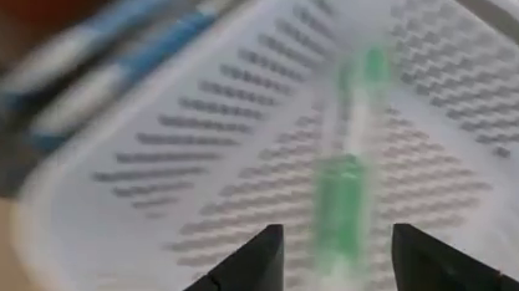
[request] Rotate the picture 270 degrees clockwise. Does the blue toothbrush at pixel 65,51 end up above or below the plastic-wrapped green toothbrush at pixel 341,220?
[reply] Below.
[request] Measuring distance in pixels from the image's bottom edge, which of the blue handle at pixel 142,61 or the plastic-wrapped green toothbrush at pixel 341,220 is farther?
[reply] The blue handle.
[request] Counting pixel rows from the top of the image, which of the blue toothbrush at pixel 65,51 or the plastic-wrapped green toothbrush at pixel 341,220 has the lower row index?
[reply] The blue toothbrush.
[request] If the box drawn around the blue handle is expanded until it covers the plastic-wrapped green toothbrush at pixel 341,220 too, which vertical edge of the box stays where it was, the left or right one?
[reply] Left.
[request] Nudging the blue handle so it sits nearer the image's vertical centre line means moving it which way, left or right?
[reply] Right.
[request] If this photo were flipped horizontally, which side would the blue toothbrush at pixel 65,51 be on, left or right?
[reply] Right.
